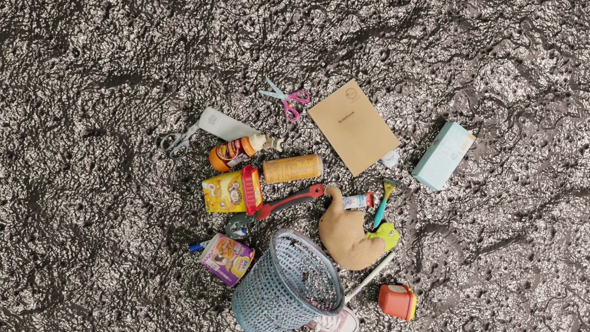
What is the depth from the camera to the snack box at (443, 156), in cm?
110.5
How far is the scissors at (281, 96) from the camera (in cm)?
106.4
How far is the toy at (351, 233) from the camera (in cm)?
106.9
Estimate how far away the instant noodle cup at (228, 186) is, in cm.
102.4
